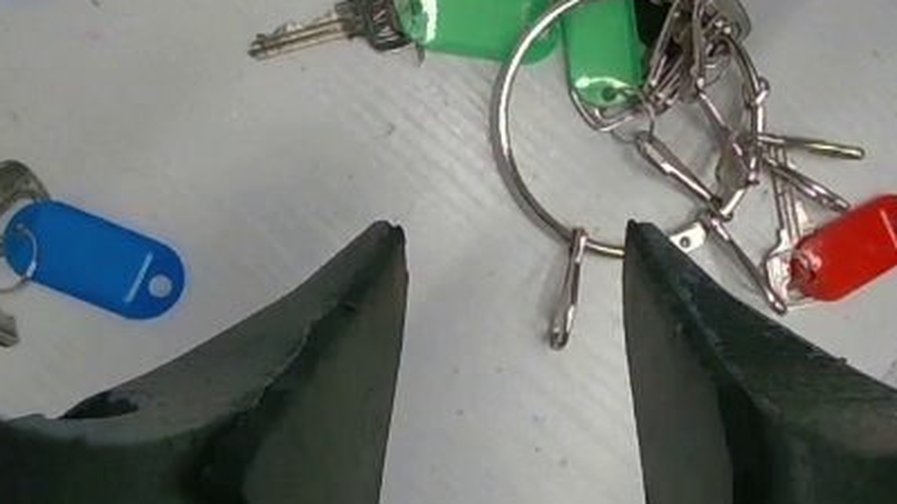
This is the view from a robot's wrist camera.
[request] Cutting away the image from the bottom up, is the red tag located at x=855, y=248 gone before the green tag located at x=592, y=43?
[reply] yes
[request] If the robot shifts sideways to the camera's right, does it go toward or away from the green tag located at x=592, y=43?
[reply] toward
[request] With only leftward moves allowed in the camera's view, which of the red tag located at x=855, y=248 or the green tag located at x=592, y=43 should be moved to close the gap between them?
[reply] the red tag
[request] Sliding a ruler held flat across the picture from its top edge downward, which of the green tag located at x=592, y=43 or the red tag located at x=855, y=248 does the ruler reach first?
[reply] the green tag
